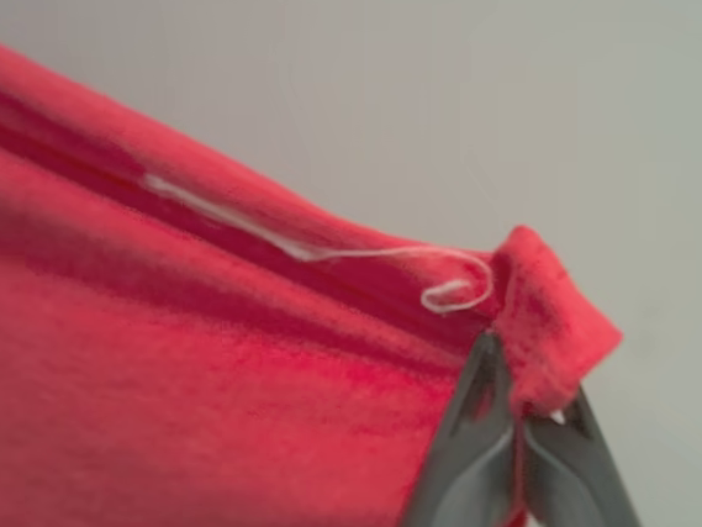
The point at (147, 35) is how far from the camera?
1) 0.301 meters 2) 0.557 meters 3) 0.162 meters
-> 1) 0.301 meters
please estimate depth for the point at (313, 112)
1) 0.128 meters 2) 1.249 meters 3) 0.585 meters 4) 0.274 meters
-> 4) 0.274 meters
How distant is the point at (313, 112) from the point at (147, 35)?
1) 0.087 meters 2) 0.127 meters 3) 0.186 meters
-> 1) 0.087 meters
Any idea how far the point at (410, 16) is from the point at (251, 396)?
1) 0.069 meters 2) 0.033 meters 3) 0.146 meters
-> 3) 0.146 meters
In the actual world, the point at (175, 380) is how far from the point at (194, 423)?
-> 0.014 meters
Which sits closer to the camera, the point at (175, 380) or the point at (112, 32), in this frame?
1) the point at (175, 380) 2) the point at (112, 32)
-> 1) the point at (175, 380)
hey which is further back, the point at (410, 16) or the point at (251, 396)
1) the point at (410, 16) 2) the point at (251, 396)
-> 1) the point at (410, 16)
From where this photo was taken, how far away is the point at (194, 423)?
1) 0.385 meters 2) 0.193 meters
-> 2) 0.193 meters
